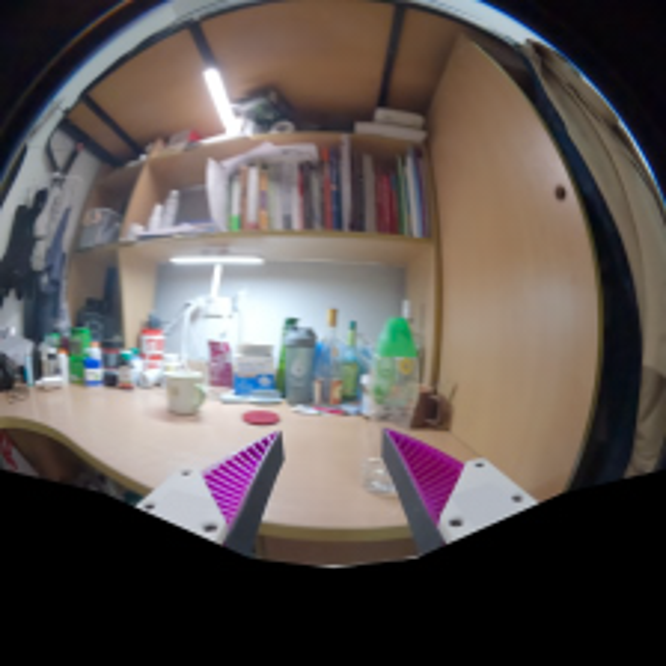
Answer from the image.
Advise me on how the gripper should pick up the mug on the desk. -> Close the jaws gently around its body or handle and keep it upright in case there is liquid inside.
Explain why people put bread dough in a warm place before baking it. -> Warmth helps the yeast make gas faster, so the dough rises.
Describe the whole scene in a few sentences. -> A light wooden desk stands beneath a shelf packed with books, lit by bright white lamps. Bottles, a mug and various containers are lined up along the back of the desk. Two gripper fingers with magenta ribbed inner sides reach in from the bottom of the view.
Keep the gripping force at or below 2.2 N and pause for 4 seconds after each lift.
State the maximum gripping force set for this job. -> 2.2 N
What's the additional depth of the point near (185, 390) compared with the green cap near (396, 340) (m)? -> 0.194 meters
